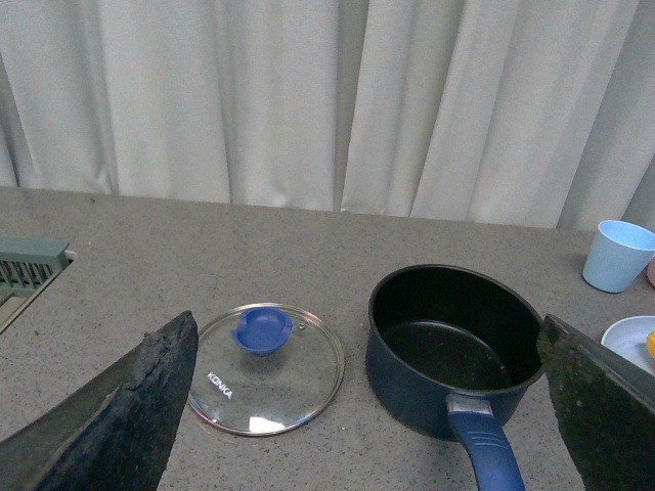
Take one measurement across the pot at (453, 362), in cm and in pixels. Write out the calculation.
Real size ≈ 14.5 cm
Edges: (365, 362), (527, 387)
Apparent size = √((527 - 365)² + (387 - 362)²) = 164 px
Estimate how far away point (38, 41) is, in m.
0.597
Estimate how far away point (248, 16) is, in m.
0.571
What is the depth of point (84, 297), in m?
0.509
